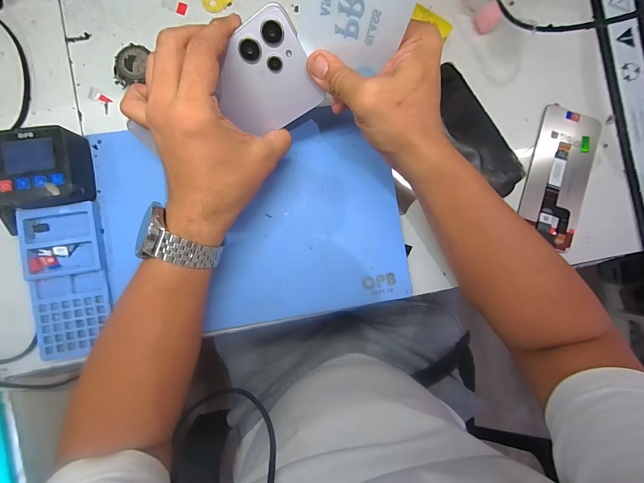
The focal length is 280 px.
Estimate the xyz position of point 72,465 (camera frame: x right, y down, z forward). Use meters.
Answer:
(-0.196, 0.176, 0.221)

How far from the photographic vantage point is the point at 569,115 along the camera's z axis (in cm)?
32.5

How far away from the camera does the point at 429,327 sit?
0.486 m

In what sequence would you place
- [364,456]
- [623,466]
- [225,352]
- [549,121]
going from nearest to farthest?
[623,466], [364,456], [549,121], [225,352]

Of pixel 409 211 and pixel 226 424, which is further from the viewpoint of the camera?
pixel 226 424

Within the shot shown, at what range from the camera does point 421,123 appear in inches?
8.20

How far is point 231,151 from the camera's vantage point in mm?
213

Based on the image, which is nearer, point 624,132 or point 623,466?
point 623,466

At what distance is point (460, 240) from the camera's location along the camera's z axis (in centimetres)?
25.0

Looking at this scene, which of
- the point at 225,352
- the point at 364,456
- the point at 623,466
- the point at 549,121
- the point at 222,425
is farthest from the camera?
the point at 225,352

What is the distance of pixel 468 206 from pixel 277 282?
0.650 ft

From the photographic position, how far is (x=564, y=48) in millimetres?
330

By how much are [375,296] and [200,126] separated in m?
0.229

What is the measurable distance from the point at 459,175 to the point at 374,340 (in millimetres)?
335

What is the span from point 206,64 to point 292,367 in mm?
412

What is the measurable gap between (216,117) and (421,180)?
166mm

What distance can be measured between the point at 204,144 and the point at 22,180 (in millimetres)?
201

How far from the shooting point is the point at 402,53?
197 mm

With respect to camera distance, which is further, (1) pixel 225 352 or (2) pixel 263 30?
(1) pixel 225 352

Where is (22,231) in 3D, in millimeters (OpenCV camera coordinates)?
(-294, -10, 276)

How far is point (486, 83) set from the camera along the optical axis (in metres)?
0.331

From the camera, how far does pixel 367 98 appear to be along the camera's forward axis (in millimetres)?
190

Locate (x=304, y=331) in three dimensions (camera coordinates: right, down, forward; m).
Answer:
(-0.030, 0.152, 0.474)
